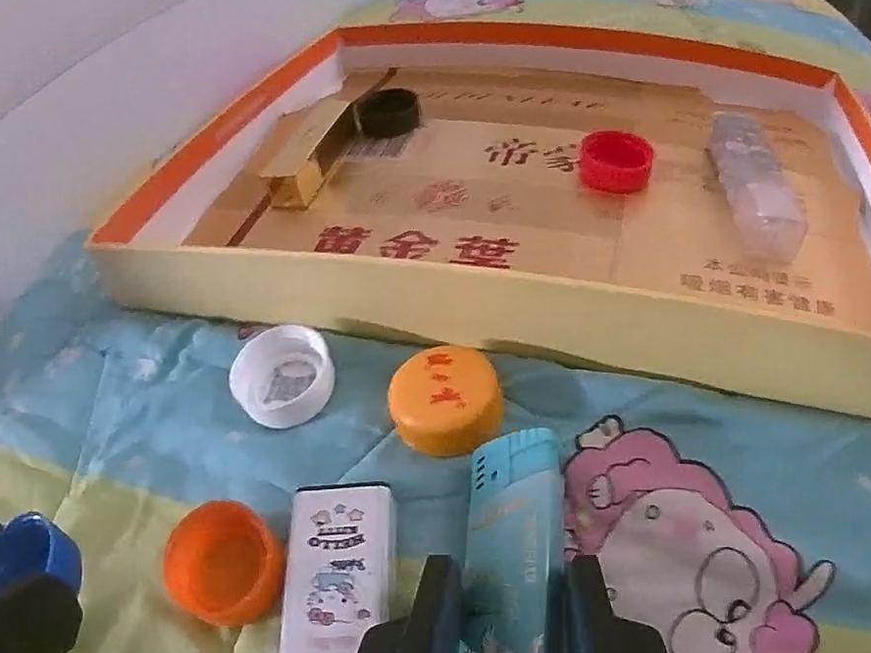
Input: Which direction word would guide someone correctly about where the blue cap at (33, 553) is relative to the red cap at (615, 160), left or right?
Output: Left.
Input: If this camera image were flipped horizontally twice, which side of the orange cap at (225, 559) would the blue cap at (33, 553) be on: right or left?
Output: Left.
